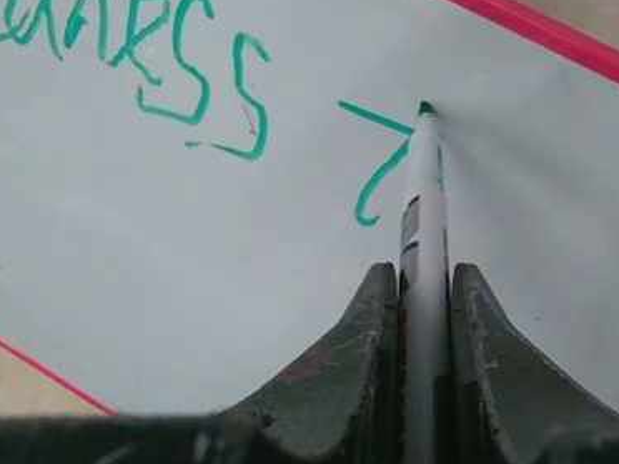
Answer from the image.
- What's the camera's distance to the point at (523,148)? Give it in m.
- Around 0.175 m.
- How far into the scene is the point at (20,12), counting from the camera? Give it in m.
- I'd say 0.255 m.
- How far away from the viewer does the point at (47,15) sit? Give it in m.
- Looks like 0.249 m.
